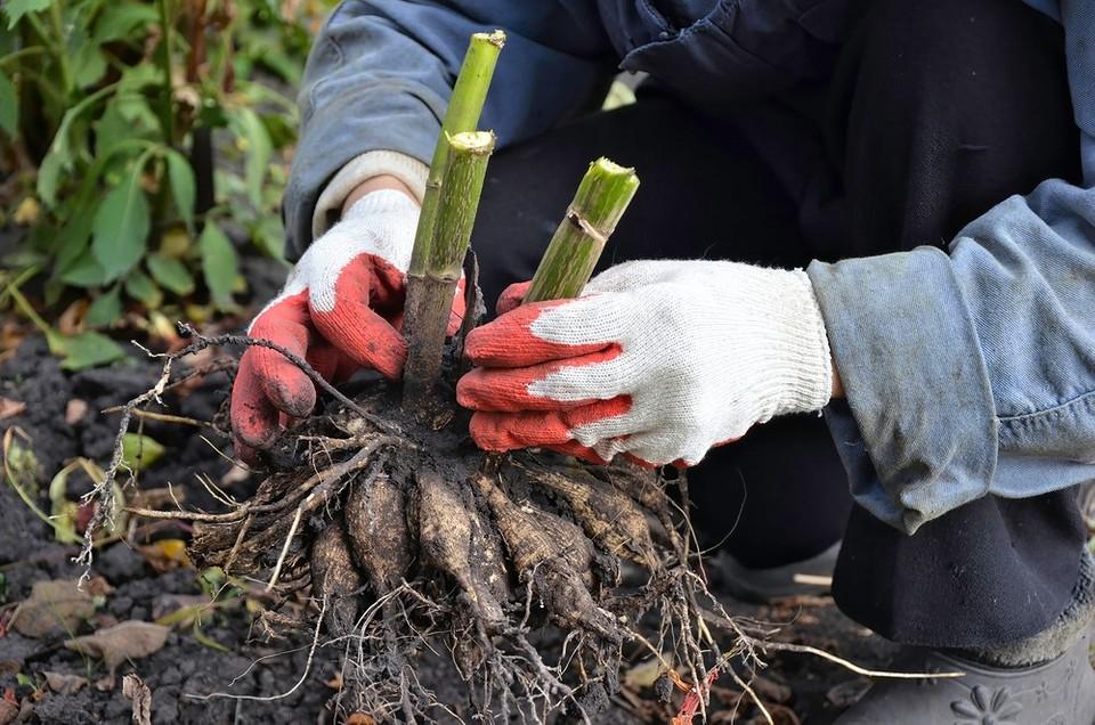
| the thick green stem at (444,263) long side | 143 mm |
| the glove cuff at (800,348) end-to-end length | 71 mm |
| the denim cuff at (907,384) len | 132 mm |
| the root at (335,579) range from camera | 846 mm |
